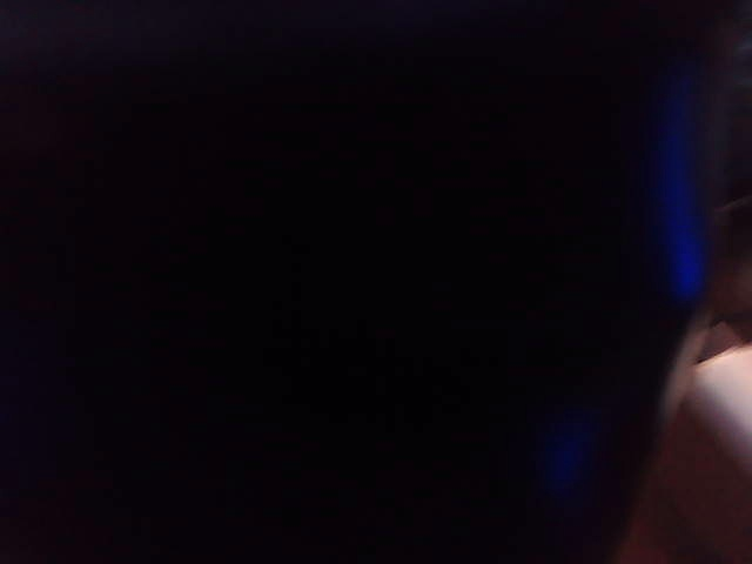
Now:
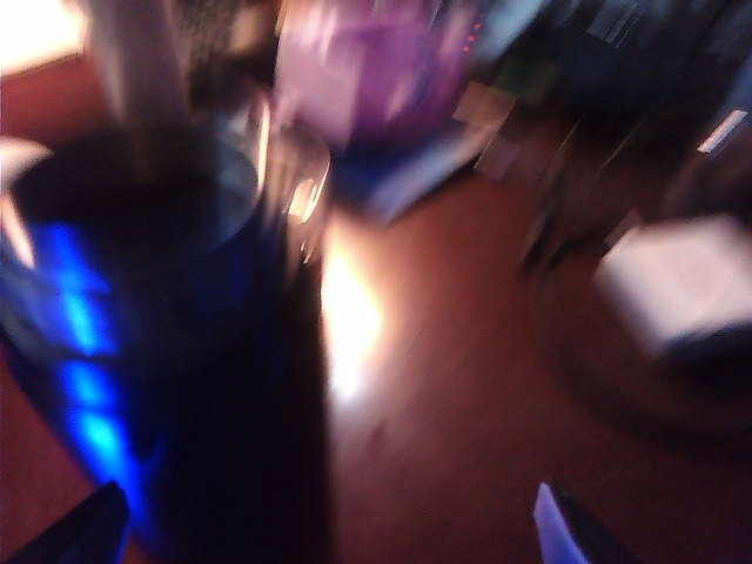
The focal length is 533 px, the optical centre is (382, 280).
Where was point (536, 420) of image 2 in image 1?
out of view
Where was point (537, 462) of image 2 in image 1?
out of view
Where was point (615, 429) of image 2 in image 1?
out of view
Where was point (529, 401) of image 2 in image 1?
out of view
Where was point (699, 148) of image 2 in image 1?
out of view
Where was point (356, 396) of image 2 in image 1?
out of view
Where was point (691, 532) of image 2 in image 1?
out of view
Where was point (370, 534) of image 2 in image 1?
out of view
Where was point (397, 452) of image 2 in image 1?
out of view
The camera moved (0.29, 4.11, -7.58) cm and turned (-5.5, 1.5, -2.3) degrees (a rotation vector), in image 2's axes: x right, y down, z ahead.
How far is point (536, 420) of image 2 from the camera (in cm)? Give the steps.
Match in image 1: out of view, so can't triangulate
Depth ≈ 28.9 cm
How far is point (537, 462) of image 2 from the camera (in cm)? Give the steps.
Match in image 1: out of view, so can't triangulate
Depth ≈ 27.2 cm
